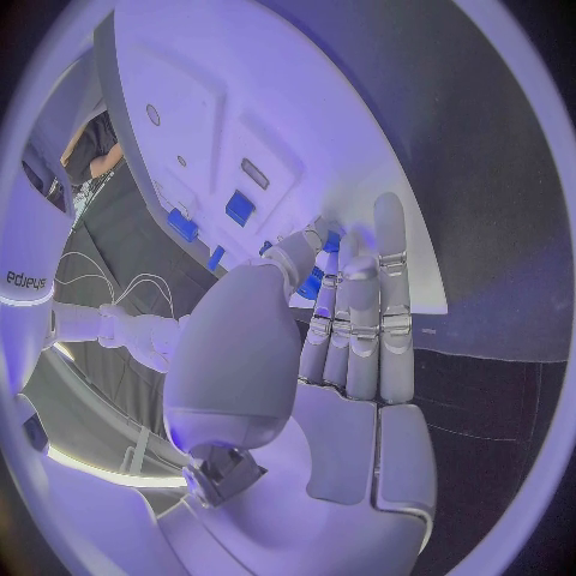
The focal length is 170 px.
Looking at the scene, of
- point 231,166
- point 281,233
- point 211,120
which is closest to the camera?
point 211,120

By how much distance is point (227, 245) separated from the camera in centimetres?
24.6

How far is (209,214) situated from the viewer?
21.5 cm

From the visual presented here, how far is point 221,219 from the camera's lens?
20.9 cm

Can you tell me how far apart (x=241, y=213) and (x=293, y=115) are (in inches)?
3.15

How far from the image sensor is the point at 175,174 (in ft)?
0.543

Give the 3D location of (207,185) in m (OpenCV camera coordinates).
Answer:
(-0.090, -0.088, 0.147)

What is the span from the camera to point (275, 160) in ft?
0.300

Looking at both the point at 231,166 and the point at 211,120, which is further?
the point at 231,166

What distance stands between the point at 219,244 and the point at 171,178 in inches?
4.56

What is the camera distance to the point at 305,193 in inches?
4.48

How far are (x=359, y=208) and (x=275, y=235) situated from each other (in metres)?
0.101

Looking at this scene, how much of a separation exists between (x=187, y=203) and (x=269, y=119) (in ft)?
0.563

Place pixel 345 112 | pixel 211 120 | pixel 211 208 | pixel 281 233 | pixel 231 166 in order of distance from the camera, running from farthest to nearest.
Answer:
1. pixel 211 208
2. pixel 281 233
3. pixel 231 166
4. pixel 211 120
5. pixel 345 112

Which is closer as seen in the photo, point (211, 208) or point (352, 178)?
point (352, 178)

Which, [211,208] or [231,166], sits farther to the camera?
[211,208]

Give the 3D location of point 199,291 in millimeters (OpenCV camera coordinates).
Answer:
(-638, 11, 1026)

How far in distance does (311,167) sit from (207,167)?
0.100 metres

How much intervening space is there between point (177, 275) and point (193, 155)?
1.034m

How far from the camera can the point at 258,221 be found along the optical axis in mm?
158

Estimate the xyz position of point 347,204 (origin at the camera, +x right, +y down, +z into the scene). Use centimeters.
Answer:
(3.8, -4.7, 10.4)

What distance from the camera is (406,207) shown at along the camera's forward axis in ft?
0.270

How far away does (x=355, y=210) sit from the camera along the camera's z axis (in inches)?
4.10
